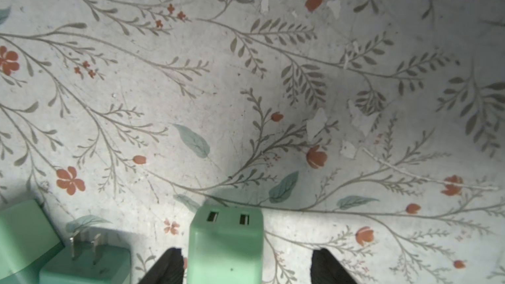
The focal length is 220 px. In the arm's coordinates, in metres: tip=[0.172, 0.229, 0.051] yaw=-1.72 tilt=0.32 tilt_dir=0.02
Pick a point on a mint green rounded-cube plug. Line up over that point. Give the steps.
Mint green rounded-cube plug: pixel (224, 271)
Going straight down, the gripper lands at: (255, 233)
Gap right in the picture ~ -0.016 m
Gap up in the picture ~ -0.020 m
Picture right, in the arm's axes = (cos(yaw), sin(yaw)) = (cos(-1.72), sin(-1.72)) = (-0.149, -0.989)
Picture up, in the arm's axes = (-sin(yaw), cos(yaw)) = (0.989, -0.149)
Move = gap right * picture right + gap up * picture up = -0.016 * (-0.149, -0.989) + (-0.020) * (0.989, -0.149) = (-0.017, 0.019) m
Target = tip + move = (0.172, 0.229) + (-0.017, 0.019) = (0.155, 0.248) m
Length of the move = sqrt((-0.017)**2 + 0.019**2) = 0.025 m
Lined up before the move (within 0.02 m)? 0.025 >= 0.02, so no
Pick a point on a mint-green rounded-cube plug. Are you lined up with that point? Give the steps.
Mint-green rounded-cube plug: pixel (84, 283)
Going straight down, the gripper lands at: (255, 233)
Gap right in the picture ~ -0.095 m
Gap up in the picture ~ -0.030 m
Picture right, in the arm's axes = (cos(yaw), sin(yaw)) = (cos(-1.72), sin(-1.72)) = (-0.149, -0.989)
Picture up, in the arm's axes = (-sin(yaw), cos(yaw)) = (0.989, -0.149)
Move = gap right * picture right + gap up * picture up = -0.095 * (-0.149, -0.989) + (-0.030) * (0.989, -0.149) = (-0.016, 0.098) m
Target = tip + move = (0.172, 0.229) + (-0.016, 0.098) = (0.156, 0.327) m
Length of the move = sqrt((-0.016)**2 + 0.098**2) = 0.099 m
Lined up (within 0.02 m)? 0.099 >= 0.02, so no
